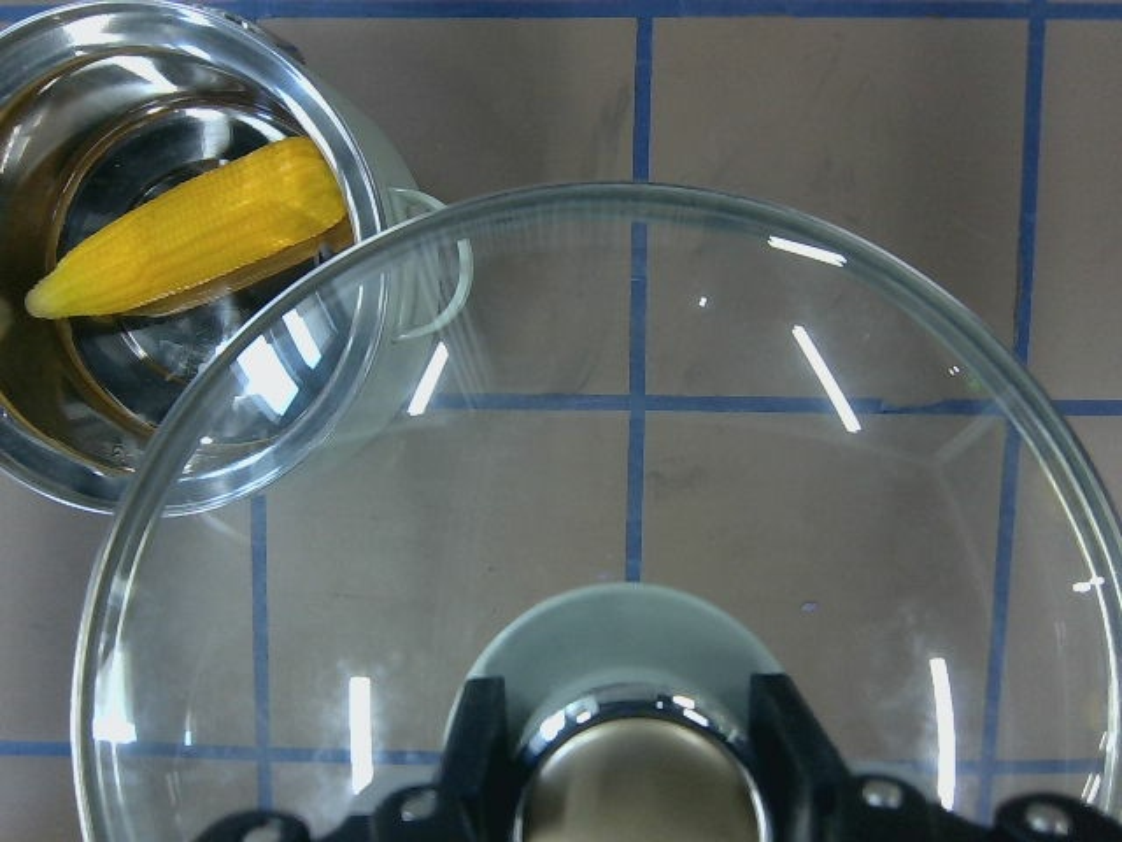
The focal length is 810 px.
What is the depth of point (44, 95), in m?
0.40
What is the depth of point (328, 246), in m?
0.46
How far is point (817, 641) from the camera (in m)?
0.49
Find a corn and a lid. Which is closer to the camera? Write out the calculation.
Corn: at (239, 223), depth ≈ 41.4 cm
Lid: at (695, 393), depth ≈ 48.3 cm
Comparison: 41.4 < 48.3
Answer: corn
